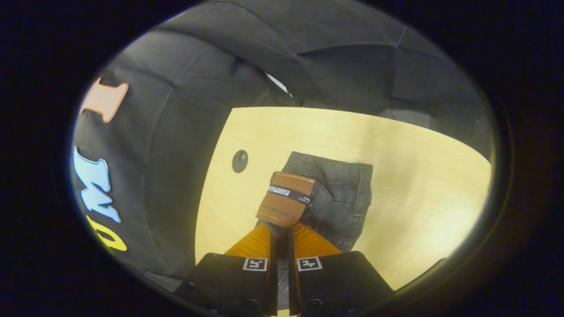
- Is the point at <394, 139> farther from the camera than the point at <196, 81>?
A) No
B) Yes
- A
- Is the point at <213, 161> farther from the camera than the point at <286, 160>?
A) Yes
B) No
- A
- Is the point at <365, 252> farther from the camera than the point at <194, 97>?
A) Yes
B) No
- B
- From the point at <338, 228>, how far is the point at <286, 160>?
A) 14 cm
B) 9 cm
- A
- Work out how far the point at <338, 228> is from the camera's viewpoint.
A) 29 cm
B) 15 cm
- B
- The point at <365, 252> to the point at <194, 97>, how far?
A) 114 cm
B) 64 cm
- B
